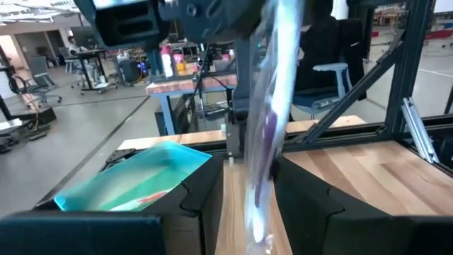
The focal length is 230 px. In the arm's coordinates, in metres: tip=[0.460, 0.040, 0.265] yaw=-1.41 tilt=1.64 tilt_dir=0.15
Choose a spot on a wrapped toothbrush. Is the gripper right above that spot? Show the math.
Wrapped toothbrush: at (272, 134)
Spot straight below the gripper: (249, 169)
Gap right in the picture ≈ 0.010 m
Gap up in the picture ≈ -0.020 m (as if seen from straight overhead; perspective puts the point's pixel above the landing spot)
Picture right, in the arm's axes = (cos(yaw), sin(yaw)) = (cos(-1.41), sin(-1.41)) = (0.160, -0.987)
Picture up, in the arm's axes = (-sin(yaw), cos(yaw)) = (0.987, 0.160)
Move = gap right × picture right + gap up × picture up = 0.010 × (0.160, -0.987) + (-0.020) × (0.987, 0.160) = (-0.018, -0.013) m
Target = tip + move = (0.460, 0.040) + (-0.018, -0.013) = (0.442, 0.027) m
Length of the move = √((-0.018)² + (-0.013)²) = 0.022 m
Lined up (within 0.02 m)? 0.022 ≥ 0.02, so no
